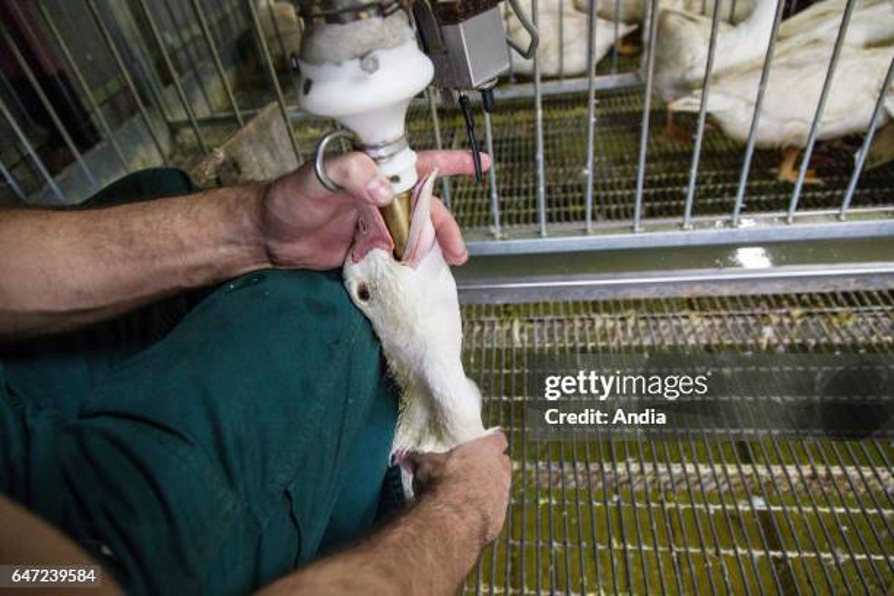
How far is the metal wire ring at (323,157) from me, looking through this camera?
A: 20.6 inches
B: 29.5 inches
A
Distance from camera to the surface at (333,295) minus distance to the surface at (370,124): what is it?
A: 23.9 inches
B: 5.0 inches
C: 10.9 inches
B
The surface at (335,351) is how far from the camera?
A: 38.9 inches
B: 22.9 inches
B
what's the real distance the metal wire ring at (323,157) to the surface at (333,295)
A: 2.7 inches
B: 10.5 inches
C: 5.3 inches
D: 20.8 inches
C
